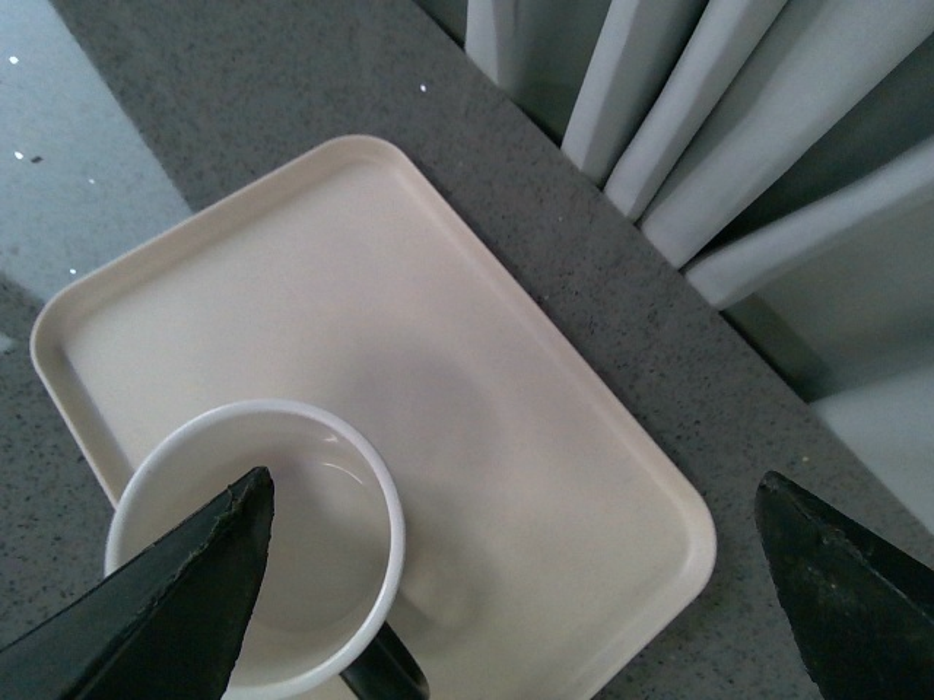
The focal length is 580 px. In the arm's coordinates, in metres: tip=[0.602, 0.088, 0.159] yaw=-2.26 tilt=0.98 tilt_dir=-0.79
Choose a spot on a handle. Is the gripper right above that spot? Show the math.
Handle: pixel (384, 671)
Where the gripper would land: (421, 577)
Offset right in the image ≈ -0.016 m
Offset up in the image ≈ -0.035 m
Image right, in the arm's axes = (cos(yaw), sin(yaw)) = (cos(-2.26), sin(-2.26)) = (-0.636, -0.772)
Image up, in the arm's axes = (-sin(yaw), cos(yaw)) = (0.772, -0.636)
Move = offset right * image right + offset up * image up = -0.016 * (-0.636, -0.772) + (-0.035) * (0.772, -0.636) = (-0.017, 0.035) m
Target = tip + move = (0.602, 0.088) + (-0.017, 0.035) = (0.585, 0.123) m
Length of the move = sqrt((-0.017)^2 + 0.035^2) = 0.039 m
Lined up (within 0.02 m)? 0.039 >= 0.02, so no
